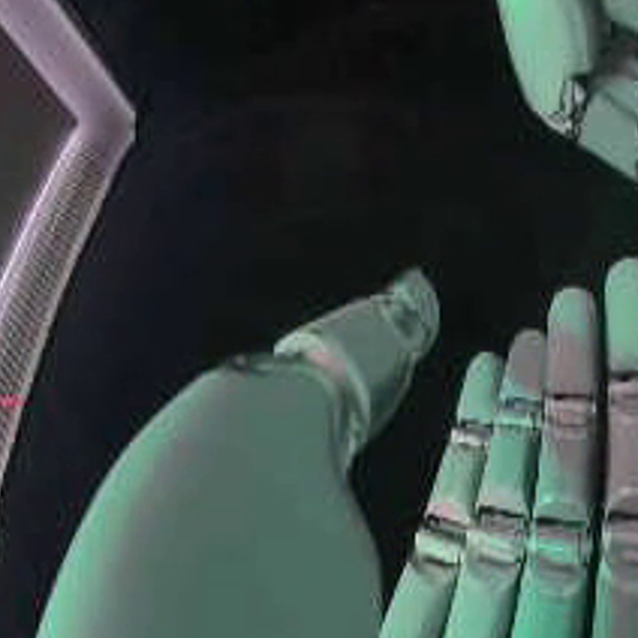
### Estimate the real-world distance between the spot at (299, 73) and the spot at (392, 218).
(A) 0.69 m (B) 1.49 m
A

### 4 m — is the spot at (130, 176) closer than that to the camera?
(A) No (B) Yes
B

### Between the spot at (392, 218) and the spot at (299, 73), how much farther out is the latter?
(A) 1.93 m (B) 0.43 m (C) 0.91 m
B

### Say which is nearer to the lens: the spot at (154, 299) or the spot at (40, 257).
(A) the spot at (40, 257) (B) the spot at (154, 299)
B

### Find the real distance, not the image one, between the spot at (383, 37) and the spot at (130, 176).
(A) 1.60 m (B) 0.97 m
B

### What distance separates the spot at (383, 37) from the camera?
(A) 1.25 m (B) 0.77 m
A

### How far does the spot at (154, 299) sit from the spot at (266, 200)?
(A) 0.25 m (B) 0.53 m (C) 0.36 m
C

